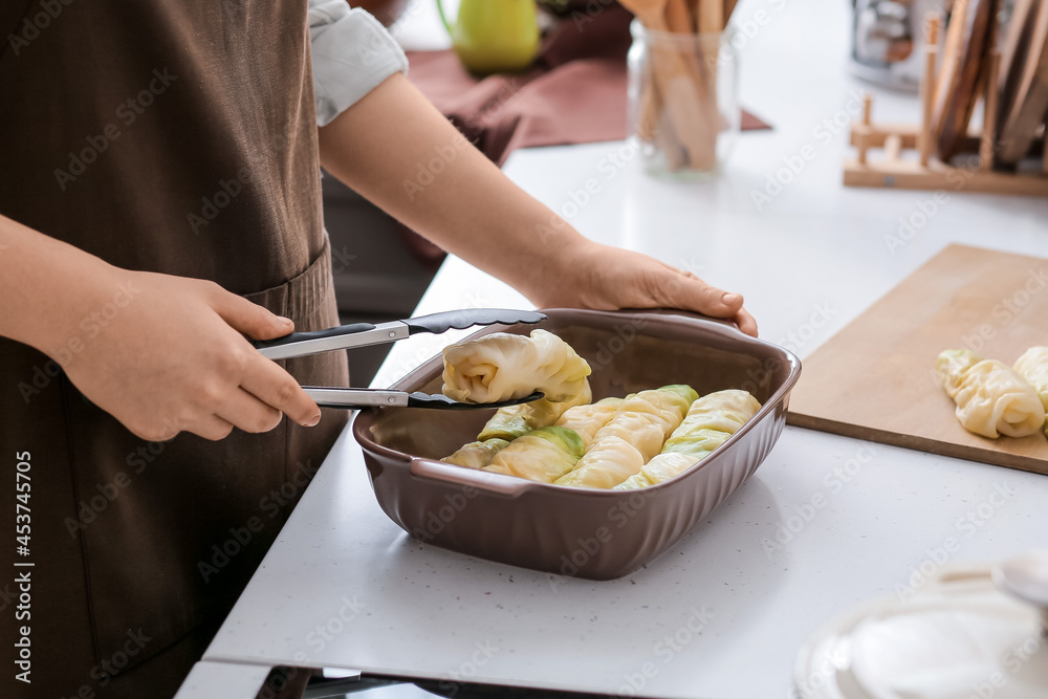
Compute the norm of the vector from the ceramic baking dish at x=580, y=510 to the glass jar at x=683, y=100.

Somewhere around 35.2 inches.

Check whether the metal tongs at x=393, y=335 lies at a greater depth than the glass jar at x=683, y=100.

no

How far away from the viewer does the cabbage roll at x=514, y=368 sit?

It's about 40.3 inches away.

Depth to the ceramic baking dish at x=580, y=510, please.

Roughly 36.6 inches from the viewpoint.

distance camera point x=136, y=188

Roughly 41.6 inches from the viewpoint.

